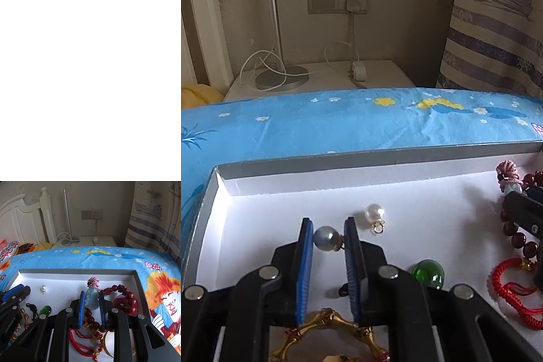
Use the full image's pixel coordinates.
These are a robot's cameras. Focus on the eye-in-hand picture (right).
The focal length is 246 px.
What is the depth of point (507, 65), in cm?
41.8
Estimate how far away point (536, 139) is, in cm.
21.8
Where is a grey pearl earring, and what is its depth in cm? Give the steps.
Location: (325, 237)
Edges: (328, 225), (328, 251)
Span in pixels = 251 - 225 = 26 px
Real span ≈ 1.3 cm
Depth = focal length × real span / span in pixels = 246 × 1.3 / 26 = 12.3 cm
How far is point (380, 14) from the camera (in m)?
0.648
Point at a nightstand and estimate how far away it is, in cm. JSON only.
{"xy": [318, 79], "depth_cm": 63.9}
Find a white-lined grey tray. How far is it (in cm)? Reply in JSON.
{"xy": [290, 178], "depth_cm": 16.7}
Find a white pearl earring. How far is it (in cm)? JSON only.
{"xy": [375, 214], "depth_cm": 15.0}
